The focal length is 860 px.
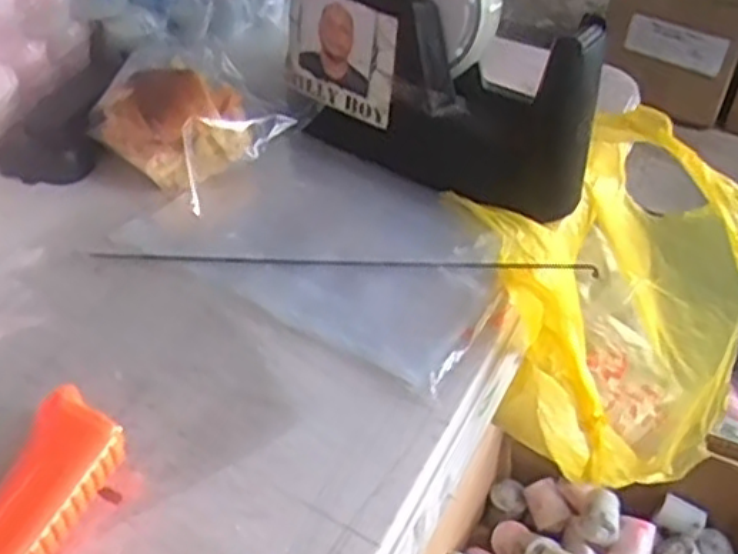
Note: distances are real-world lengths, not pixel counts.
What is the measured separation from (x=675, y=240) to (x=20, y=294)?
1.173 ft

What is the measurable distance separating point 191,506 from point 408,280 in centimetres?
15.6

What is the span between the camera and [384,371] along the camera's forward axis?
0.373 m

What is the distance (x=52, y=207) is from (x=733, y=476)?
0.635 m

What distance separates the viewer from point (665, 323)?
1.733 feet

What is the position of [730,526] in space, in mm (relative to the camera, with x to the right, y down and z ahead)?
(338, 233, 800)

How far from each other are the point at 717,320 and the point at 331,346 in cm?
24.9

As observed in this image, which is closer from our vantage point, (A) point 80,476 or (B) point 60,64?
(A) point 80,476

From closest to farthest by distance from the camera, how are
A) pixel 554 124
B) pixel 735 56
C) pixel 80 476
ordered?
pixel 80 476 < pixel 554 124 < pixel 735 56

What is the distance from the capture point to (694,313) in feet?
1.667

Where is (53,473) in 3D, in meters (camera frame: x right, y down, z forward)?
(-0.109, 0.068, 0.301)

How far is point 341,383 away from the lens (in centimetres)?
36.8

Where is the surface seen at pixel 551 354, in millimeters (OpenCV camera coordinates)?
(81, 34, 380)

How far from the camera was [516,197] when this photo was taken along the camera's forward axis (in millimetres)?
457

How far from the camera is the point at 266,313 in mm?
399

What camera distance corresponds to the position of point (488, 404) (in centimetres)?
38.8

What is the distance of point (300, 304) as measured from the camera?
1.322 feet

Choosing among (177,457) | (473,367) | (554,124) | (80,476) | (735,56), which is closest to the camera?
(80,476)

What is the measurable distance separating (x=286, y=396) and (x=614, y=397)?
0.796 feet

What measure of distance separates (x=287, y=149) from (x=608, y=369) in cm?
23.9

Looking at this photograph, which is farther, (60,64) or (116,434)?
(60,64)

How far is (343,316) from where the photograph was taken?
39.6 centimetres

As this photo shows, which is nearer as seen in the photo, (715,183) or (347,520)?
(347,520)
